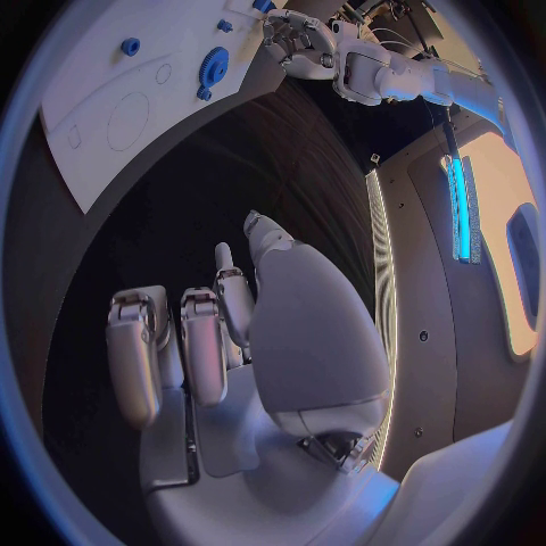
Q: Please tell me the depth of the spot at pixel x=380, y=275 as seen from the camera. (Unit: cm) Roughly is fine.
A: The spot at pixel x=380, y=275 sits 162 centimeters from the camera.
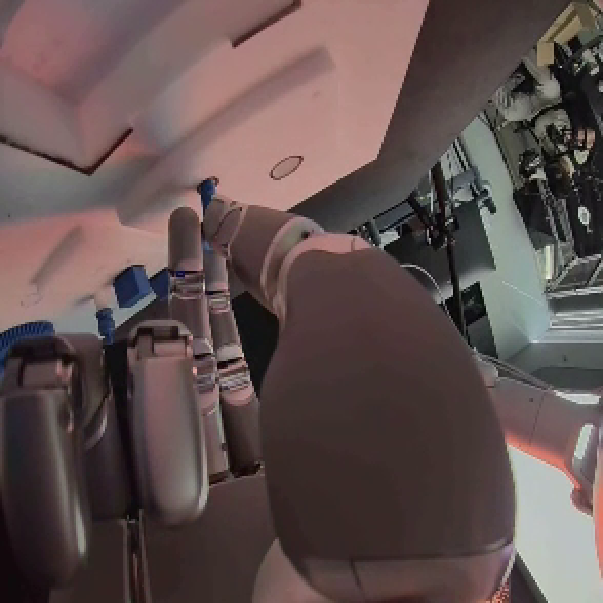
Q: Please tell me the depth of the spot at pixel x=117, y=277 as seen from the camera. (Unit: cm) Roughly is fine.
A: The spot at pixel x=117, y=277 sits 16 centimeters from the camera.
